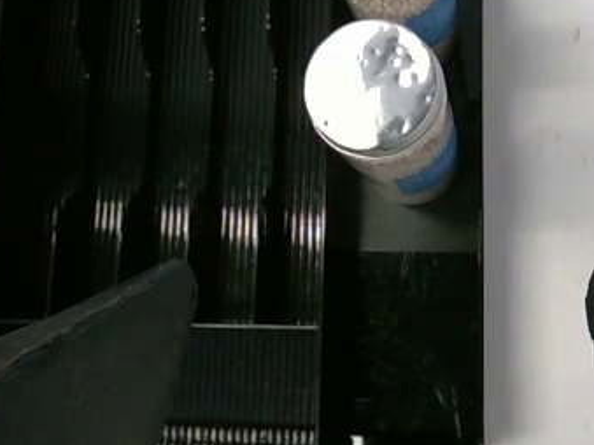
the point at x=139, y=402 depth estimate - 0.13m
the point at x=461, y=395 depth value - 0.40m
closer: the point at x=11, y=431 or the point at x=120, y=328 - The point at x=11, y=431
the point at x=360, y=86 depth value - 0.28m
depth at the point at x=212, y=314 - 0.44m
